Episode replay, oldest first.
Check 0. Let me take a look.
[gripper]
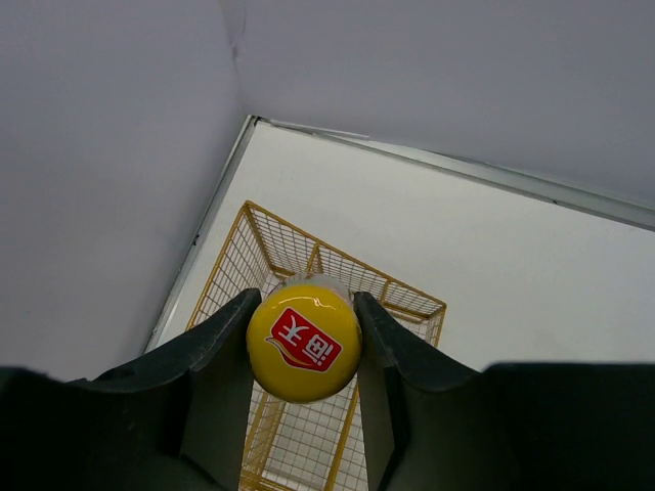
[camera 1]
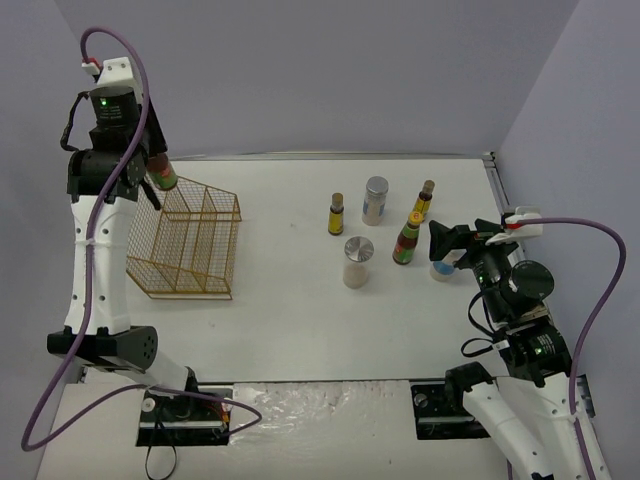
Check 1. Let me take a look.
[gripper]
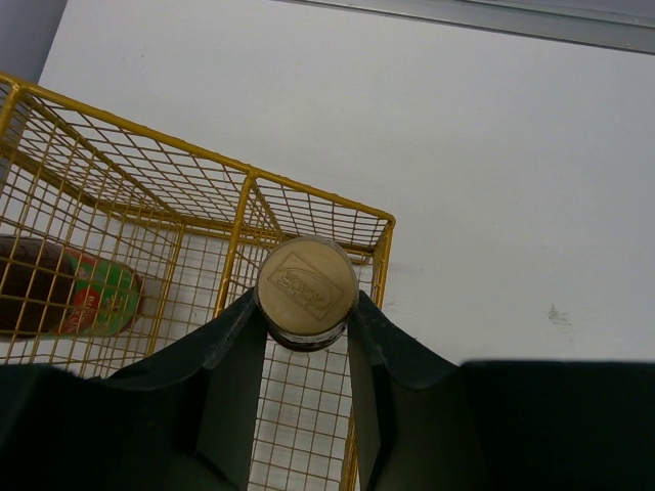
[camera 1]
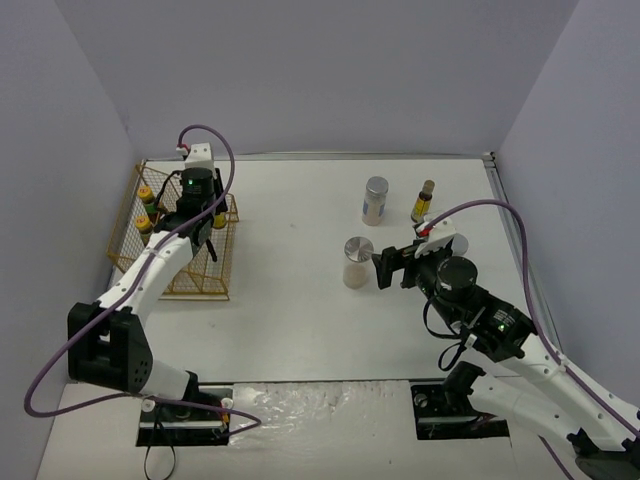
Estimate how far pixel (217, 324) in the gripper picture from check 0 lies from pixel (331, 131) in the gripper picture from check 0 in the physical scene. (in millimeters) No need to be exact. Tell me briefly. Estimated: 615 mm.
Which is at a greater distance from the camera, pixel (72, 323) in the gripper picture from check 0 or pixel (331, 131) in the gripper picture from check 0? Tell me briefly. Pixel (331, 131) in the gripper picture from check 0 sits farther back.
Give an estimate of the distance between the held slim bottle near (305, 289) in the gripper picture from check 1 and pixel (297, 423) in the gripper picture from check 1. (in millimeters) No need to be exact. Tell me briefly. I'd say 216 mm.
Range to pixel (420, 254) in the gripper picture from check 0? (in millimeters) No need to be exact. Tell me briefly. Estimated at 590 mm.
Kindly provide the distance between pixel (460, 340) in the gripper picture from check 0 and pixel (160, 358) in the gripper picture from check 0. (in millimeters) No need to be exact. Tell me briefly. Looks like 523 mm.
